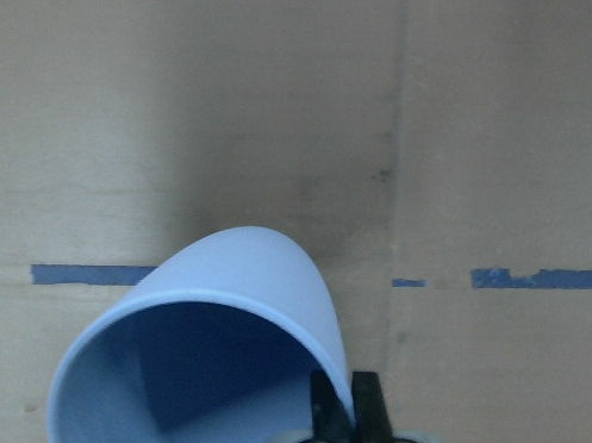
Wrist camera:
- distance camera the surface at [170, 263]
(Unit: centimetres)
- 18.6 centimetres
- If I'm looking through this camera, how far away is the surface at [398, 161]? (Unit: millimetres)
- 270 millimetres
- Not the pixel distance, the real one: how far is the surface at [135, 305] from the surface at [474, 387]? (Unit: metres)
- 0.223 metres
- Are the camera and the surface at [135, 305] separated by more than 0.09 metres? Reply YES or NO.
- YES
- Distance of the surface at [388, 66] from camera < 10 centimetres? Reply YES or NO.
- NO
